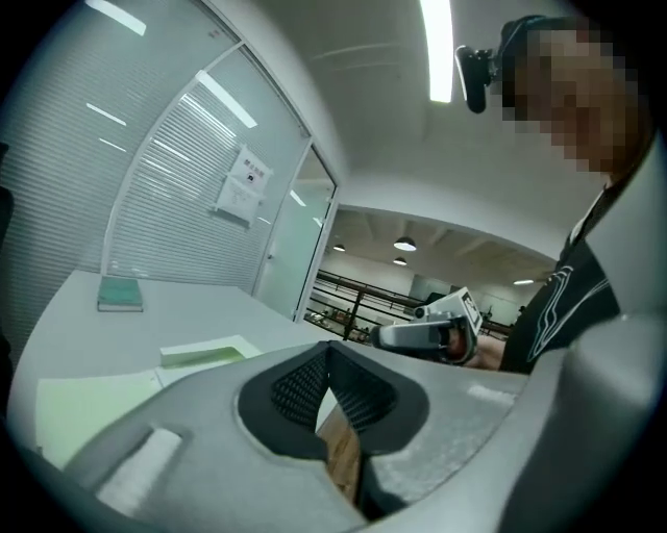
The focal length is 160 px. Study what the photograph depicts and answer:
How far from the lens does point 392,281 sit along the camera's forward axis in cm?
522.9

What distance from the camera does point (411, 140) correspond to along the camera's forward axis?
215.3cm

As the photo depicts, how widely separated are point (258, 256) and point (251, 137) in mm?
968

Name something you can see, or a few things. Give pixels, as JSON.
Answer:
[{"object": "folder", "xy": [83, 401]}]

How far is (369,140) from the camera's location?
247.1 centimetres

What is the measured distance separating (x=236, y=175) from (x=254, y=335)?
1.03 metres

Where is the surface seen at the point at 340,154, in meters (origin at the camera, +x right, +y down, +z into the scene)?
(0.118, -1.686, 2.093)

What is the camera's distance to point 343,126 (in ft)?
6.33

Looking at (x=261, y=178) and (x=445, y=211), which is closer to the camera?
(x=261, y=178)

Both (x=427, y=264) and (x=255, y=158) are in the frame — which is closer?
(x=255, y=158)

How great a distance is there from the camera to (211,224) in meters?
0.86

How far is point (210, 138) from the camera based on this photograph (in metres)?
0.65

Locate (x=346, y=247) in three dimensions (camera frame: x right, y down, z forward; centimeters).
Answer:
(51.7, -67.3, 575.4)

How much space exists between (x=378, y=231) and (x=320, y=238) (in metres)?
3.59

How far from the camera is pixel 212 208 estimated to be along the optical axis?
0.84 meters

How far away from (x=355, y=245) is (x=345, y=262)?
0.79 metres

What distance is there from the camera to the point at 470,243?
393.9 centimetres

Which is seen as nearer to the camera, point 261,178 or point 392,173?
point 261,178
